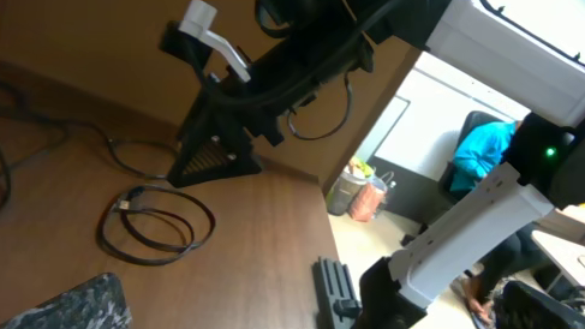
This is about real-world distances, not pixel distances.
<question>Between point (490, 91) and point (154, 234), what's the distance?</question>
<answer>256.4cm</answer>
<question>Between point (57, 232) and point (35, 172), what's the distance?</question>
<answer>13.5cm</answer>
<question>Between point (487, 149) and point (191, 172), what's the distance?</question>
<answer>240.7cm</answer>
